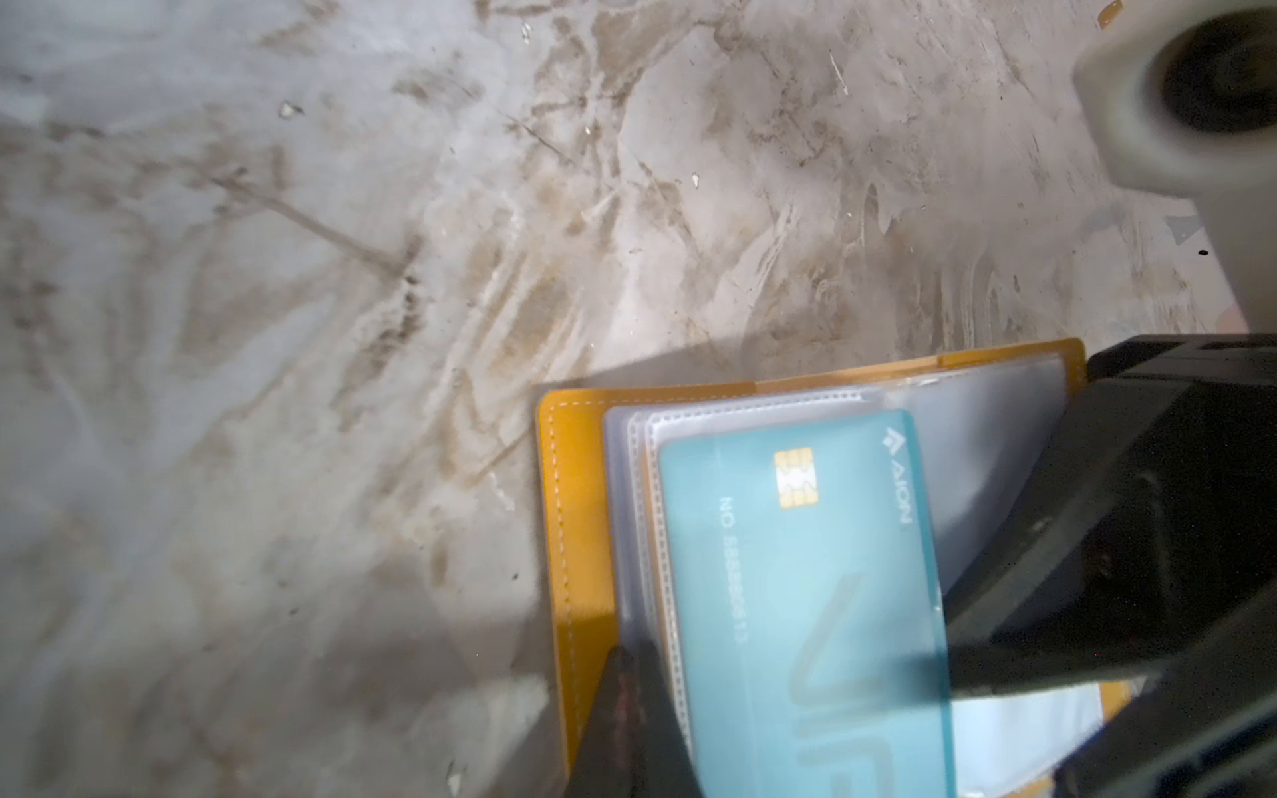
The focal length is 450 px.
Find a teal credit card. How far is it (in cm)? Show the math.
Position in the image: (809, 610)
Endpoints: (678, 632), (940, 601)
Apparent span = √((940 - 678)² + (632 - 601)²) = 264 px
Actual span ≈ 5.5 cm
Depth = focal length × actual span / apparent span = 450 × 5.5 / 264 = 9.4 cm
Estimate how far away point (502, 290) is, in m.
0.10
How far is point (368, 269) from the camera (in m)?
0.09
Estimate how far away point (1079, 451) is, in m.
0.10
